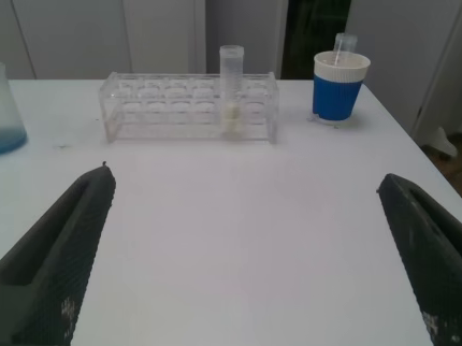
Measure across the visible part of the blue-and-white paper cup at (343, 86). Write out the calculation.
Actual span ≈ 6.4 cm
Edge pixels: (314, 86), (360, 87)
Span in pixels = √((360 − 314)² + (87 − 86)²) = 46 px
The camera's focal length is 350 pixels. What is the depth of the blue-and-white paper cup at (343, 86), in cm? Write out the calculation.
Depth = focal length × actual span ÷ span in pixels = 350 × 6.4 ÷ 46 = 48.7 cm
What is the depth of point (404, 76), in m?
1.490
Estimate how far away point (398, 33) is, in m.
1.410
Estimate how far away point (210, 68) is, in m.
1.229
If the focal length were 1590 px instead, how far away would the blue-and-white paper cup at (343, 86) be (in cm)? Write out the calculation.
Depth = focal length × actual span ÷ span in pixels = 1590 × 6.4 ÷ 46 = 221.2 cm
